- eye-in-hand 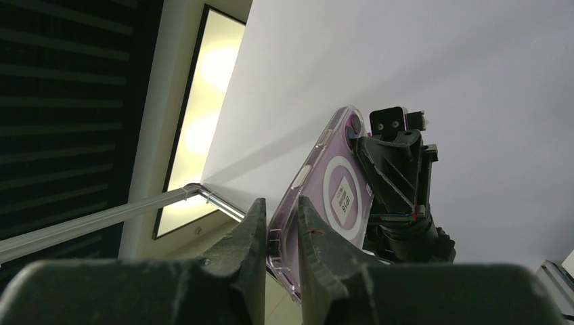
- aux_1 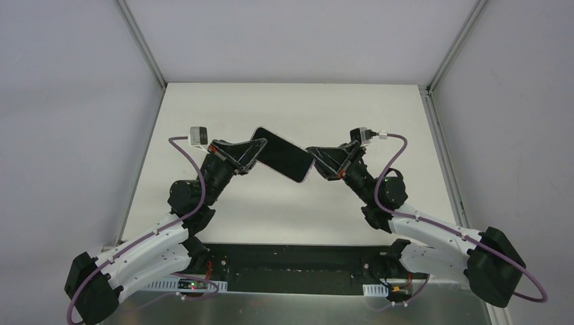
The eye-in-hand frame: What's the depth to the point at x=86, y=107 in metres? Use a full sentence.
The distance between the lens and the point at x=86, y=107 is 1.72 meters.
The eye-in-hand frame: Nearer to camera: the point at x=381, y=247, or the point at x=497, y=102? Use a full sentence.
In the comparison between the point at x=381, y=247 and the point at x=497, y=102, the closer to the camera is the point at x=381, y=247.
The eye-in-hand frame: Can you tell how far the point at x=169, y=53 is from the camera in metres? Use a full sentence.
The point at x=169, y=53 appears at a camera distance of 1.94 meters.
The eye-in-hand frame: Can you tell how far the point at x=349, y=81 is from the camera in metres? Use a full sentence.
Judging by eye, the point at x=349, y=81 is 0.75 meters from the camera.
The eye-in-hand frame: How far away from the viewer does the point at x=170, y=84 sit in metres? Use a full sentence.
The point at x=170, y=84 lies at roughly 2.03 meters from the camera.
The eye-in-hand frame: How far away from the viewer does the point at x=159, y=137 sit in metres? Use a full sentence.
Along the camera's viewing axis, the point at x=159, y=137 is 2.15 meters out.
